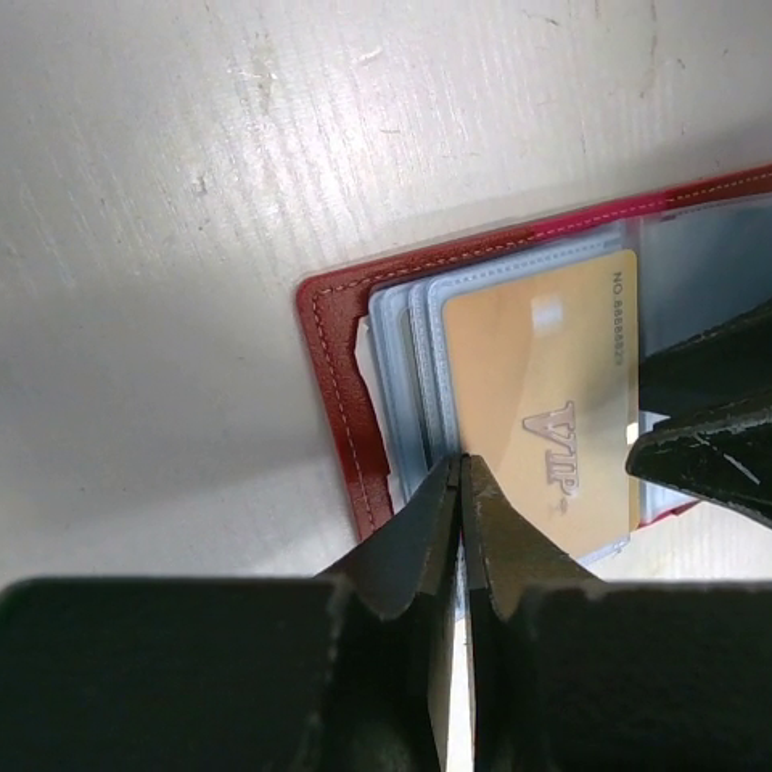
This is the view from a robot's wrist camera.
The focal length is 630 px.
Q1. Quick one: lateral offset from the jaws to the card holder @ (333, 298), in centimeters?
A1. left by 2.6

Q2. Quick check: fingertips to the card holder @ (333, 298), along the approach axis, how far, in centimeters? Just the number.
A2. 2.0

